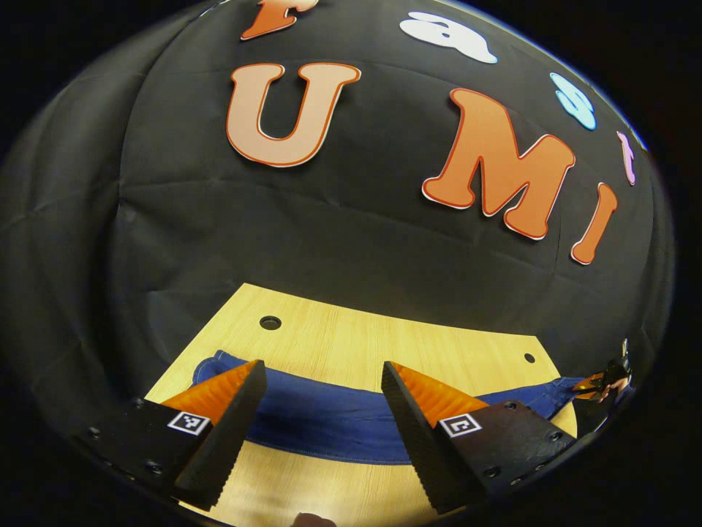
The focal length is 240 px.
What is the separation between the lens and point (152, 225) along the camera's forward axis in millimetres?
458

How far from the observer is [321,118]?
14.38 inches

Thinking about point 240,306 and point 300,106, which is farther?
point 240,306

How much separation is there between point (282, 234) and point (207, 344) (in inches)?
13.48

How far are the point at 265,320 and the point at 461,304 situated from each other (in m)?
0.570

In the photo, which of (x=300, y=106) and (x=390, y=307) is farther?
(x=390, y=307)

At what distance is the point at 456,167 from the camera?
40.9 centimetres

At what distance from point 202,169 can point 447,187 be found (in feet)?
1.759

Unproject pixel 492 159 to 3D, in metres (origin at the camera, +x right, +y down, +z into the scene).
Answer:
(0.305, -0.244, 0.382)

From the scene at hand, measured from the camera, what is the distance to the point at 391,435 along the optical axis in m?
0.323

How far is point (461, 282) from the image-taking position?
0.602 m

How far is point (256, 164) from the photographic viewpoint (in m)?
0.420

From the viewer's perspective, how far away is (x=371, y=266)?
0.588m

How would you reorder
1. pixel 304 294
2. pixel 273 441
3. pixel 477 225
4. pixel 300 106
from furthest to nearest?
1. pixel 304 294
2. pixel 477 225
3. pixel 300 106
4. pixel 273 441

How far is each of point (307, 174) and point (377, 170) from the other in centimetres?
14.3

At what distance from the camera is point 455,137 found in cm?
37.2

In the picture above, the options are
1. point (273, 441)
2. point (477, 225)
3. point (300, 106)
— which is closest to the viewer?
point (273, 441)

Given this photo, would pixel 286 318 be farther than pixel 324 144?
Yes

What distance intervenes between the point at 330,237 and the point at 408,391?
46.2cm

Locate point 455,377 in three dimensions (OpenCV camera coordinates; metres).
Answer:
(0.294, 0.345, 0.524)

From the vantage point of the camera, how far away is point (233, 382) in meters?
0.106

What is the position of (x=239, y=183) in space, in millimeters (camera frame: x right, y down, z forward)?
(-238, -201, 442)

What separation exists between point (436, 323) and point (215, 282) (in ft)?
2.364
